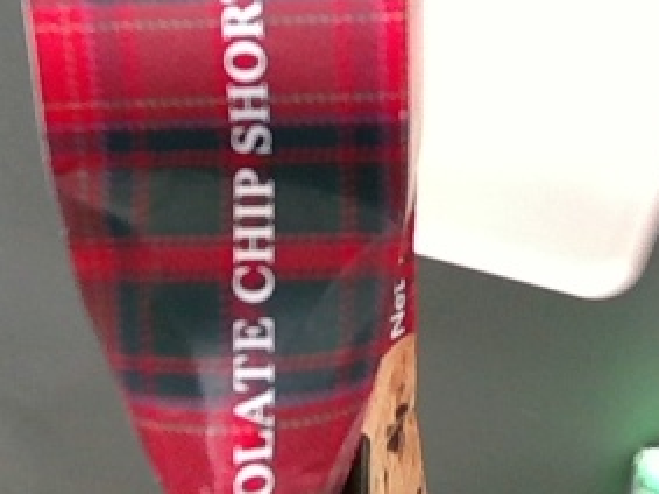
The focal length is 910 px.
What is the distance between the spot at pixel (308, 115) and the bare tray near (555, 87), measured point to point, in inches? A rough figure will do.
approximately 21in
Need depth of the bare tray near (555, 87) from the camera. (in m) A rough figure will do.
approximately 0.59m
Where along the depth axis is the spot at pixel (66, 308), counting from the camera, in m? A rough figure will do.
approximately 0.74m
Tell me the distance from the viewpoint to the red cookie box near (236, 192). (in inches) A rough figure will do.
approximately 3in
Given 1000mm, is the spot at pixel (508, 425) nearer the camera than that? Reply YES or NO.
YES
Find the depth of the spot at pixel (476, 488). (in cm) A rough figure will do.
approximately 75cm
